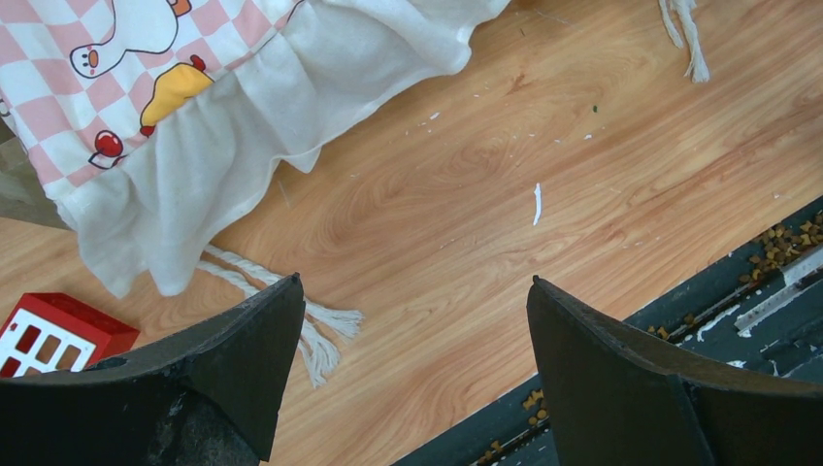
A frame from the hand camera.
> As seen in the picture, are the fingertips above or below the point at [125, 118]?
The fingertips appear below the point at [125, 118] in the picture.
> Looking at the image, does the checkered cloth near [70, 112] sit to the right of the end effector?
Nope.
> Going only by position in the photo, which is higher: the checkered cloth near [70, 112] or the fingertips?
The checkered cloth near [70, 112] is higher in the photo.
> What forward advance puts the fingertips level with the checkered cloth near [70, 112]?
That'd be 8.4cm.
